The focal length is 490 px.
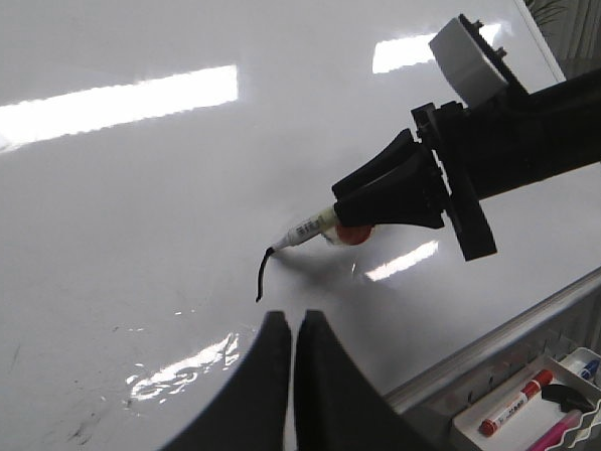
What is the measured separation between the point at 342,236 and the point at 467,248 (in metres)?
0.094

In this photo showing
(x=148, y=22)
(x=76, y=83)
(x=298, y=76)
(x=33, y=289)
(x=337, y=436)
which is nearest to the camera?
(x=337, y=436)

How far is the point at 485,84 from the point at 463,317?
0.258 m

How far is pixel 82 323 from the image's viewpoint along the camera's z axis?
1.014ft

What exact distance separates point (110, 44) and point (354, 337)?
11.60 inches

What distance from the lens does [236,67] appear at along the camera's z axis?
0.423 metres

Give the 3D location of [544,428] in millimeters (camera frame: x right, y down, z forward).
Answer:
(275, 228, 579)

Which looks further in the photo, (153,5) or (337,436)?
(153,5)

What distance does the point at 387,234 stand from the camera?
17.64 inches

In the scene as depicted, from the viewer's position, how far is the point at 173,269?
34.7 centimetres

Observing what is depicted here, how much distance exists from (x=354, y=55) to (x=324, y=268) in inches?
8.96

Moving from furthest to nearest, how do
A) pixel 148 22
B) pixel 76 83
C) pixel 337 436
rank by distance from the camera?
1. pixel 148 22
2. pixel 76 83
3. pixel 337 436

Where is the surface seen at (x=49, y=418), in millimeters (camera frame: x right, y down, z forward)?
(-142, 109, 287)

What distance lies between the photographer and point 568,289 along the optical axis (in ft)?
1.794

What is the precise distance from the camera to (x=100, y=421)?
298 millimetres

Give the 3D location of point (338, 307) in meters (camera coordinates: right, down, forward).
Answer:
(0.031, 0.066, 0.401)

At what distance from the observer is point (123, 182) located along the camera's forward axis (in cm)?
34.7

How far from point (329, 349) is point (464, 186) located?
9.29 inches

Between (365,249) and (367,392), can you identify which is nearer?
(367,392)

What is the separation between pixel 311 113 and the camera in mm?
449

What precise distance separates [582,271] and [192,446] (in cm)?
60.4

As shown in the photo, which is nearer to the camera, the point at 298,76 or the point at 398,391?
the point at 398,391

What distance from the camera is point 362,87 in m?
0.489
